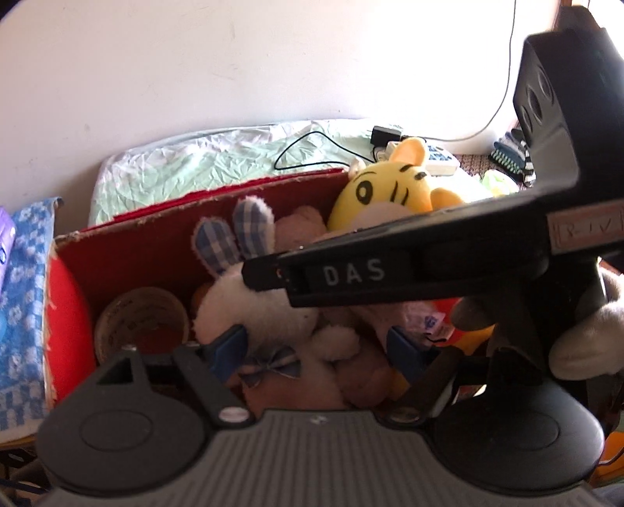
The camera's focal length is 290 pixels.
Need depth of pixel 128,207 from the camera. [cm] 34.0
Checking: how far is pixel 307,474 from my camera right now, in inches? 1.7
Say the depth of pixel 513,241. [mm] 51
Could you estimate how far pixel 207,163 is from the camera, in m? 0.444
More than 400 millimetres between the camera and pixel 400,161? no
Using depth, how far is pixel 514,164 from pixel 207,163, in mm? 1234
